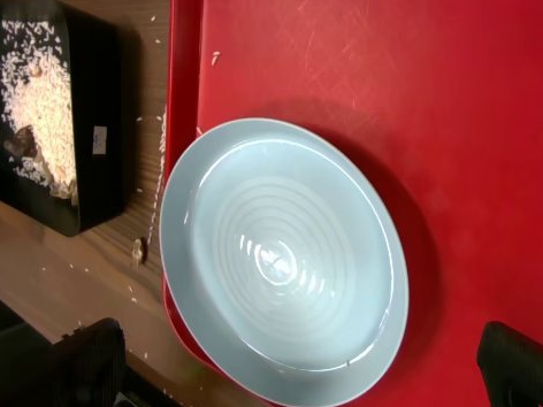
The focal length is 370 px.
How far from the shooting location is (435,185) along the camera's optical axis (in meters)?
0.183

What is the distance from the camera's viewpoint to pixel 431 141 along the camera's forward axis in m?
0.180

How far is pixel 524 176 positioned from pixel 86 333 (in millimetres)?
176

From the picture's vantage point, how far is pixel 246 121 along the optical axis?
225 millimetres

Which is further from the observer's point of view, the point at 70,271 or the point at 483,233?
the point at 70,271

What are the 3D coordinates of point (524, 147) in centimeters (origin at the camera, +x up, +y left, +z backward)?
(2.5, -11.3, -15.7)

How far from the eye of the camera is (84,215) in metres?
0.318

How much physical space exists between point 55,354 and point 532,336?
195 millimetres

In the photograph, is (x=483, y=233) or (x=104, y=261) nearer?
(x=483, y=233)

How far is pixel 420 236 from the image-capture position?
0.631ft

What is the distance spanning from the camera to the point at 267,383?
25.6cm

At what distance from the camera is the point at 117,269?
14.86 inches

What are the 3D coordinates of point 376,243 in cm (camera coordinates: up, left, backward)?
(-2.2, -5.8, -20.2)

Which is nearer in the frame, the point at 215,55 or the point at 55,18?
the point at 215,55

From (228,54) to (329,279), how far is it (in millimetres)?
158

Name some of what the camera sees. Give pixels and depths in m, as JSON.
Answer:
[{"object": "plate", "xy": [283, 248], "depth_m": 0.245}]

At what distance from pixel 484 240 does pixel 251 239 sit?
0.146 metres

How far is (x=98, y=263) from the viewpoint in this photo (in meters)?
0.397
